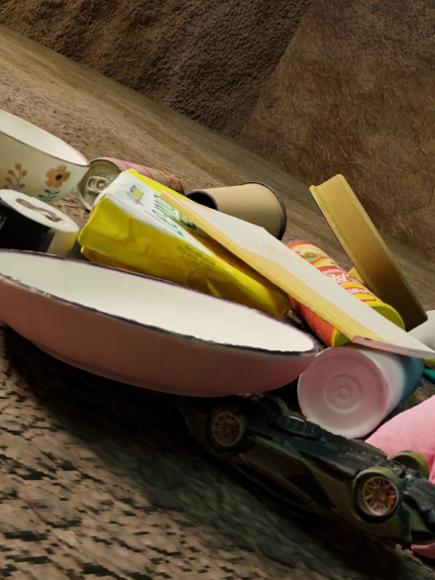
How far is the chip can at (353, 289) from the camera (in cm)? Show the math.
Edges: (294, 241), (401, 328)
True size across the line of sight ≈ 14.0 cm
Size in the image = √((401 − 294)² + (328 − 241)²) = 138 px
Focal length ≈ 910 px
Depth = focal length × true size / size in the image = 910 × 14.0 / 138 = 92.3 cm
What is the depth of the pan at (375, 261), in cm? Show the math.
Edges: (326, 181), (412, 328)
True size across the line of sight ≈ 20.5 cm
Size in the image = √((412 − 326)² + (328 − 181)²) = 170 px
Depth = focal length × true size / size in the image = 910 × 20.5 / 170 = 109.7 cm
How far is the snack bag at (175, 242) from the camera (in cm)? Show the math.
Edges: (77, 239), (291, 305)
True size across the line of sight ≈ 18.0 cm
Size in the image = √((291 − 77)² + (305 − 239)²) = 224 px
Depth = focal length × true size / size in the image = 910 × 18.0 / 224 = 73.1 cm
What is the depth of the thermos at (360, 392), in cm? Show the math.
Edges: (297, 383), (419, 383)
True size across the line of sight ≈ 9.7 cm
Size in the image = 419 − 297 = 122 px
Depth = focal length × true size / size in the image = 910 × 9.7 / 122 = 72.4 cm
